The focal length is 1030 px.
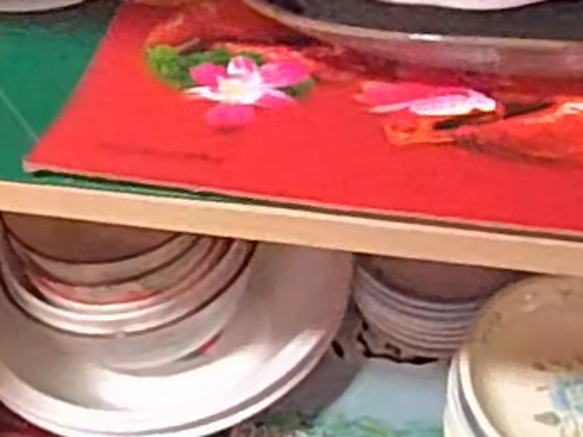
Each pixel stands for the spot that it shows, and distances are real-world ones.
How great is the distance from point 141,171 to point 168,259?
16.1cm

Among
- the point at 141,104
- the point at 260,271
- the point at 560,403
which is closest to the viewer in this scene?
the point at 141,104

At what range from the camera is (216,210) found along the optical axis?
34.9 cm

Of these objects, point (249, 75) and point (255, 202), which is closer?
point (255, 202)

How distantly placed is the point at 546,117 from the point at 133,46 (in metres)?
0.16

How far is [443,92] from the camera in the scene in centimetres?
37.7

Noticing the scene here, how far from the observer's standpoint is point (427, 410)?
0.60 m

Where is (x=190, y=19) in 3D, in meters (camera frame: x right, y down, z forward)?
(-0.041, -0.081, 0.415)

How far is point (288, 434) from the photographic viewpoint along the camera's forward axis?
60.0 cm

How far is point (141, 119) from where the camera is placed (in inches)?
14.55

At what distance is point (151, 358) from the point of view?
56.1cm

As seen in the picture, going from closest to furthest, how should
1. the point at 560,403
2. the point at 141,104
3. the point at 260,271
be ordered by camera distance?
the point at 141,104
the point at 560,403
the point at 260,271

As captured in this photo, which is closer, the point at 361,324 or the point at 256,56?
the point at 256,56

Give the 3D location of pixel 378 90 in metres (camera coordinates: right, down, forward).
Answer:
(0.032, -0.047, 0.379)

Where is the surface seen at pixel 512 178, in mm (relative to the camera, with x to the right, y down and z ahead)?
(74, -13, 345)

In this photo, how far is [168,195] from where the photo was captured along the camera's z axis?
13.85 inches

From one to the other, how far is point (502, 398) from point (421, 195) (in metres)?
0.23

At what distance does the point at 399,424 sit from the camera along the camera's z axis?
23.48 inches

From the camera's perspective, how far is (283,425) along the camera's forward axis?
1.979 ft

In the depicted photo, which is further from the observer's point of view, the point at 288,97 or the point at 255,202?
the point at 288,97

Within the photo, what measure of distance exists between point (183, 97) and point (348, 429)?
0.28m

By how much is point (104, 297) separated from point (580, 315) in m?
0.25
